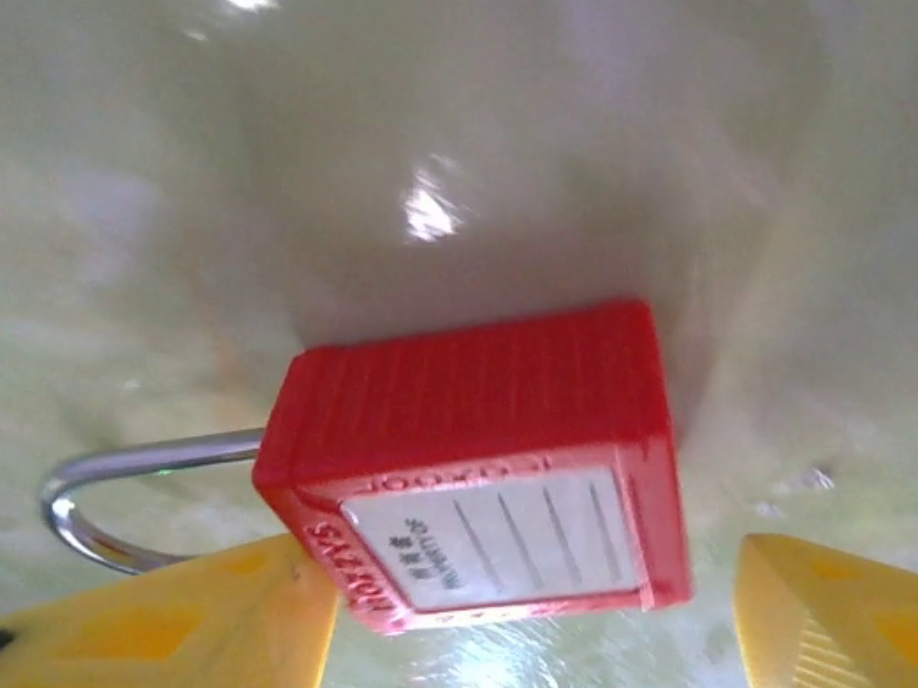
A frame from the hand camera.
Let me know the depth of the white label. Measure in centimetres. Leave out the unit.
8.0

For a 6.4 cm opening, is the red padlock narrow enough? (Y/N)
Y.

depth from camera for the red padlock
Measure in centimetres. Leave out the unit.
7.3

